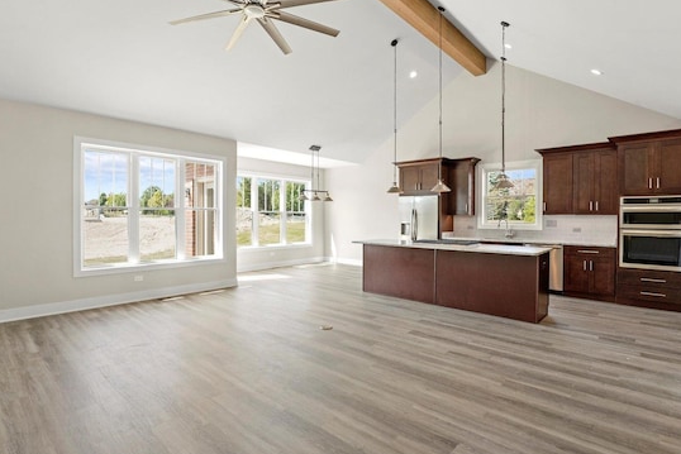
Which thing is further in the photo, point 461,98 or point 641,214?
point 461,98

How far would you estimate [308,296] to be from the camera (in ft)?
19.6

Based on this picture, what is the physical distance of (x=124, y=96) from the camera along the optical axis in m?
4.92

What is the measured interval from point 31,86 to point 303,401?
4.86 m

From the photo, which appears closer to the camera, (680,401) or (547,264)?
(680,401)

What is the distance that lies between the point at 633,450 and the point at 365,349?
2.05 m

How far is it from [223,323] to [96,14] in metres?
3.60

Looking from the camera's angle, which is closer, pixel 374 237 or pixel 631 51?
pixel 631 51

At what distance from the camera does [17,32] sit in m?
3.60

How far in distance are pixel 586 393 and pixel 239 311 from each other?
3899 mm

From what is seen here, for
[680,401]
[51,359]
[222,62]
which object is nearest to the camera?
[680,401]

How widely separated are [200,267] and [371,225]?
4510 mm

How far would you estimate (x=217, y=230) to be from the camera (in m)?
6.77

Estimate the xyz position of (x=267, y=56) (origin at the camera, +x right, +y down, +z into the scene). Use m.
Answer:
(-1.01, -2.37, 5.00)

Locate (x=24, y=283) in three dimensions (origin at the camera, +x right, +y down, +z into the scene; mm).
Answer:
(-4034, 722, 4631)

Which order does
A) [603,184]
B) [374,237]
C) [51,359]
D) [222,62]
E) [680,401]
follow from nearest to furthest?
[680,401] → [51,359] → [222,62] → [603,184] → [374,237]

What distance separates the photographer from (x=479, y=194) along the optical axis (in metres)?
7.48

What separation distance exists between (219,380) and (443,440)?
1.74m

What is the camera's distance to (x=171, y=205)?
243 inches

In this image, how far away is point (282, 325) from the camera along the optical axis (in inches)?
174

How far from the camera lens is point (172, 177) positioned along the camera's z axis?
6.15 metres

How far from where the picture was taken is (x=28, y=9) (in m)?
3.39

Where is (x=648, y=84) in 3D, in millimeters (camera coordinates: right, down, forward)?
(3634, -1695, 4382)
